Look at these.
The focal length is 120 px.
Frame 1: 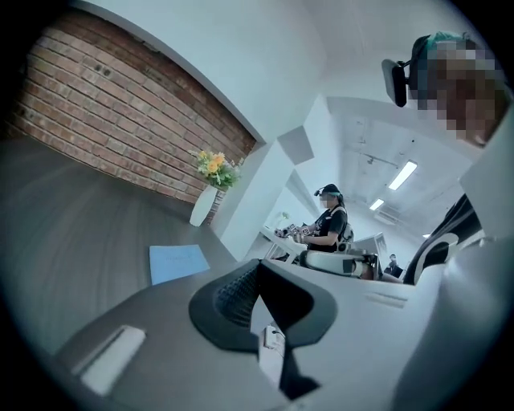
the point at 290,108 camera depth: 77.5cm
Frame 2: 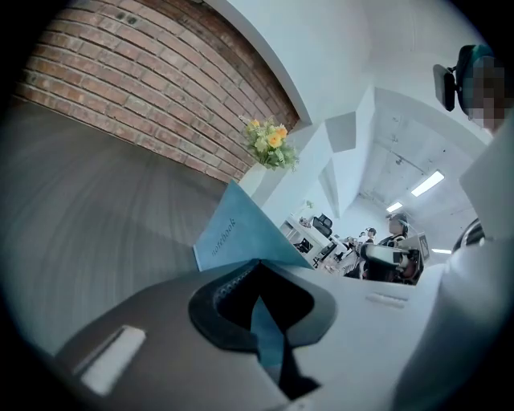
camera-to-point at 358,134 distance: 67.6cm
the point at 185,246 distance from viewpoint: 18.9cm
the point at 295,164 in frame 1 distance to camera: 107.8cm
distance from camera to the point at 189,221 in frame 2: 25.3cm
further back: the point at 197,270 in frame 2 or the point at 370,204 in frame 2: the point at 370,204 in frame 2
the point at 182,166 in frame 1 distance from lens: 63.2cm
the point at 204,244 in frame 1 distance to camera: 44.1cm
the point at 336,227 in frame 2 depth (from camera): 413.1cm
